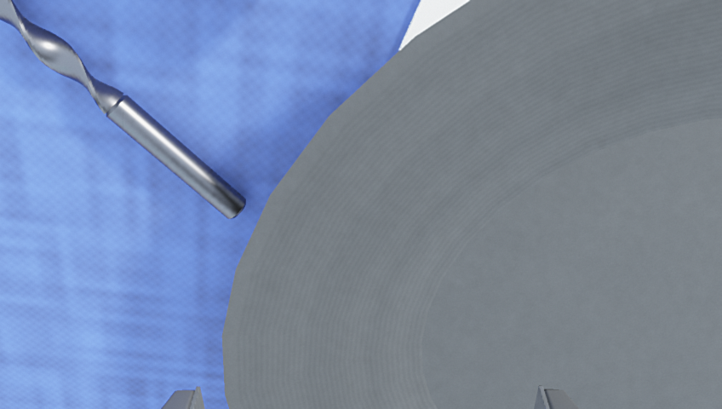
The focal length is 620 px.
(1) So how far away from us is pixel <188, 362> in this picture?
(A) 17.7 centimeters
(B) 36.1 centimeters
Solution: (A) 17.7 centimeters
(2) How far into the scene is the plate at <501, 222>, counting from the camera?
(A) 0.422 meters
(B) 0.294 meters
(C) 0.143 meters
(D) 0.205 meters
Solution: (C) 0.143 meters
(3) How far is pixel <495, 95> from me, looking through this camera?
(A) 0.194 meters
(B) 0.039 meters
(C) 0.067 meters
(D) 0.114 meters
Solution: (D) 0.114 meters
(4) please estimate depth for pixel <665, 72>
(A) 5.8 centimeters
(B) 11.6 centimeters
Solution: (B) 11.6 centimeters
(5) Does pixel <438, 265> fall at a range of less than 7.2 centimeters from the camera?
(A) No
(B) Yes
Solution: (A) No
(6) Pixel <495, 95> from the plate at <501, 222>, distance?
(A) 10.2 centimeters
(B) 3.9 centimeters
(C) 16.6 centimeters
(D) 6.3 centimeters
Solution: (B) 3.9 centimeters
